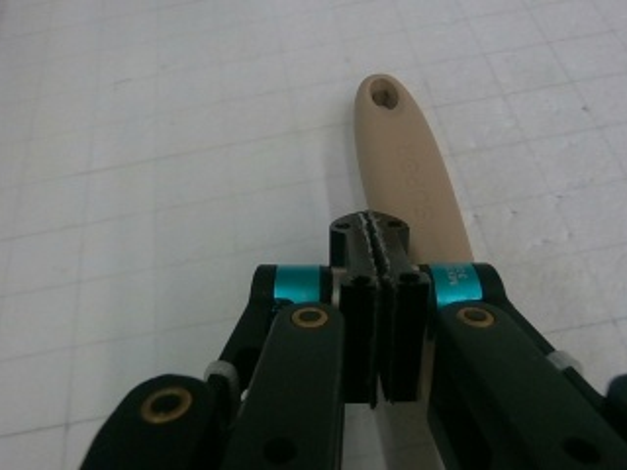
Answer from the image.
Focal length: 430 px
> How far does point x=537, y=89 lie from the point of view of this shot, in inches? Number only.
5.6
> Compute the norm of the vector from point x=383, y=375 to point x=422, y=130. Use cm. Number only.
6.4
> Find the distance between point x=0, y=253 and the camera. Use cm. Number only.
13.5
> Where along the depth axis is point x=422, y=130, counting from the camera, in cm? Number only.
11.0
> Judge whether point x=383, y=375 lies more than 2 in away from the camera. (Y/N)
Y.
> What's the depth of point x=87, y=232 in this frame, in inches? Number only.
5.3
